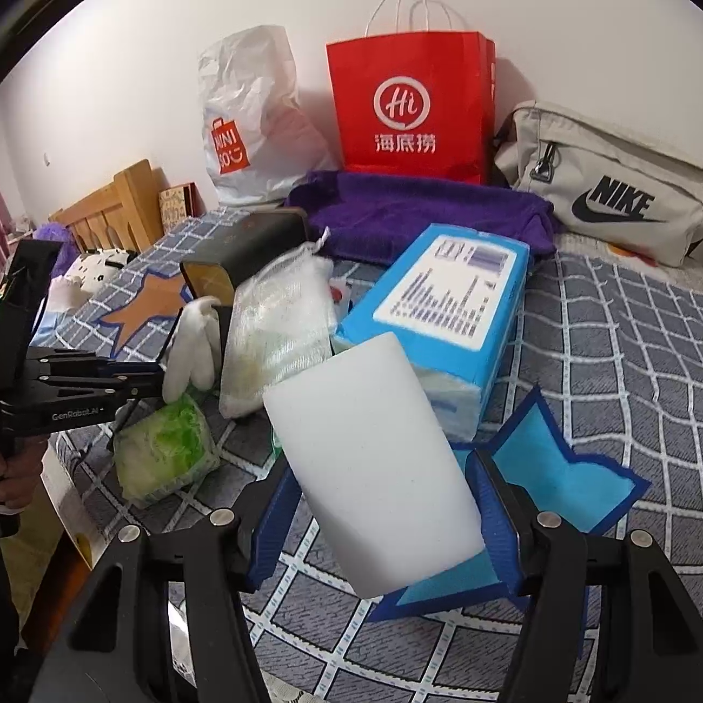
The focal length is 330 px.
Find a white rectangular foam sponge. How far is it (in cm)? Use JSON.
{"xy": [374, 470], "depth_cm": 9.7}
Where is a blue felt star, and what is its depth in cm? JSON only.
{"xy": [557, 476], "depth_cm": 16.7}
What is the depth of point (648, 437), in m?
0.170
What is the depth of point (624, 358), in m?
0.213
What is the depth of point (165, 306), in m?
0.322
